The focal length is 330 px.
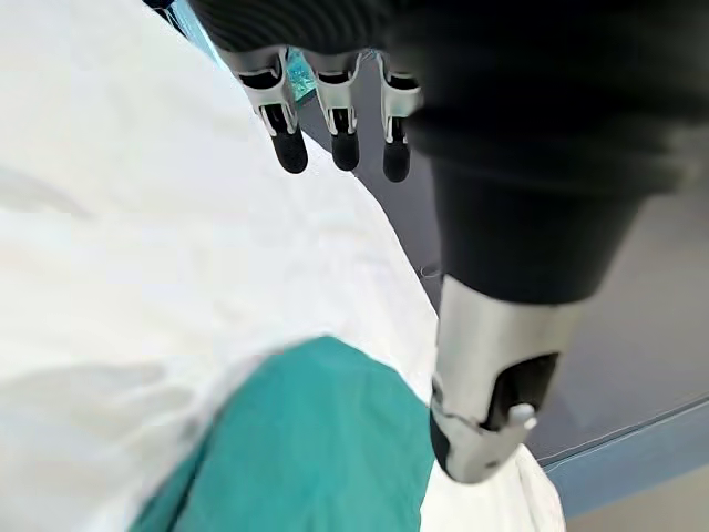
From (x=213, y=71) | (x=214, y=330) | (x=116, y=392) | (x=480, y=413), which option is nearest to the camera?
(x=480, y=413)

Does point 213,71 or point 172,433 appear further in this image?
point 213,71

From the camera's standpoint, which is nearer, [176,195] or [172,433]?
[172,433]

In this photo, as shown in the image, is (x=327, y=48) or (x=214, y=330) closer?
(x=327, y=48)

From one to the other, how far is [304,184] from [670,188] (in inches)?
18.35

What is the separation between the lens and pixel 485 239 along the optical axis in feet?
0.184

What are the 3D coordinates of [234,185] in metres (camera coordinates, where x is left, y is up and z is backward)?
(0.128, 0.090, -0.333)

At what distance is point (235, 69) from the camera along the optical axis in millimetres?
112

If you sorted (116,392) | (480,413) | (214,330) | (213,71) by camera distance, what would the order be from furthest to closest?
(213,71), (214,330), (116,392), (480,413)

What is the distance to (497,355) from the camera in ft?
0.210

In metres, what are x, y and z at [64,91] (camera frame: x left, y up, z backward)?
(0.195, 0.120, -0.218)

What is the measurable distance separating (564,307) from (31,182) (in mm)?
244

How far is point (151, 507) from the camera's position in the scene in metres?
0.154

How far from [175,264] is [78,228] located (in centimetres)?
5.6

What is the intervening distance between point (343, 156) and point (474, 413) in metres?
0.153

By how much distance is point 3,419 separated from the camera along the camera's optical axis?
4.94 inches

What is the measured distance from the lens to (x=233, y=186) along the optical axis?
0.331m

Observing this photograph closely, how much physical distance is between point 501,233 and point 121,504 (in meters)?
0.186

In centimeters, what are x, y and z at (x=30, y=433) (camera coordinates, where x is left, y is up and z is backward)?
(13.0, -6.1, -13.0)

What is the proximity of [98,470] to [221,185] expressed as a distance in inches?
9.50

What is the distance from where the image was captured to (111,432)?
154 mm

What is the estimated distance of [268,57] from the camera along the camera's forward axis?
107 mm

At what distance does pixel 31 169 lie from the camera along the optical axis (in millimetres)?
178
